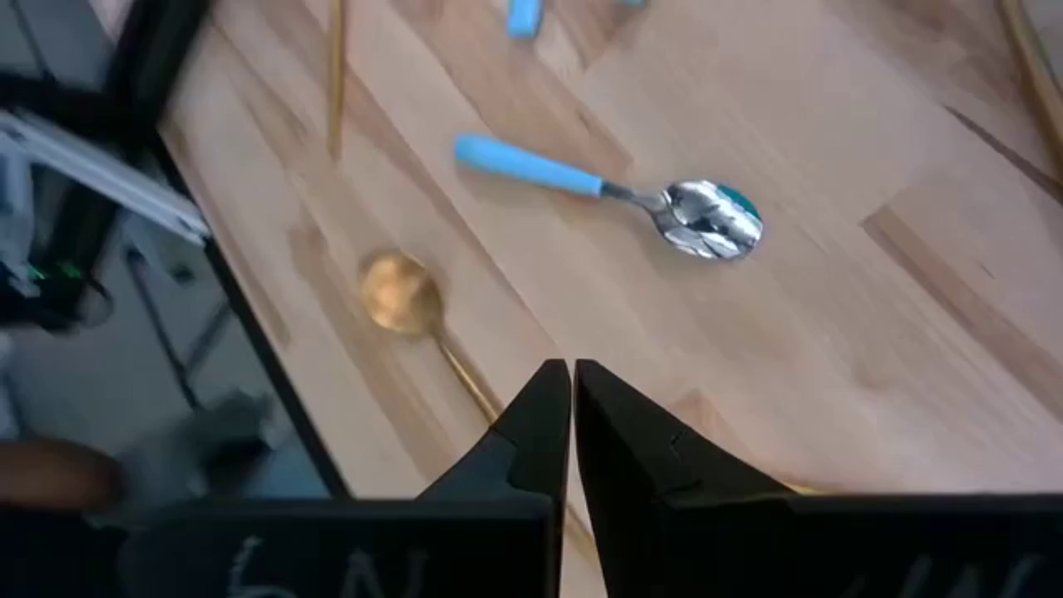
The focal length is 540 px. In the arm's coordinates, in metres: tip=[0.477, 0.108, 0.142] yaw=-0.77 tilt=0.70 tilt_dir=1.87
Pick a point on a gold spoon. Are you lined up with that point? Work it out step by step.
Gold spoon: at (401, 296)
Spot straight below the gripper: (751, 327)
Gap right in the image ≈ -0.167 m
Gap up in the image ≈ 0.008 m
Image right, in the arm's axes = (cos(yaw), sin(yaw)) = (cos(-0.77), sin(-0.77)) = (0.718, -0.696)
Image up, in the arm's axes = (-sin(yaw), cos(yaw)) = (0.696, 0.718)
Move = gap right · image right + gap up · image up = -0.167 · (0.718, -0.696) + 0.008 · (0.696, 0.718) = (-0.114, 0.122) m
Target = tip + move = (0.477, 0.108) + (-0.114, 0.122) = (0.363, 0.230) m
Distance to move = √((-0.114)² + 0.122²) = 0.167 m
Lined up (within 0.02 m)? 0.167 ≥ 0.02, so no
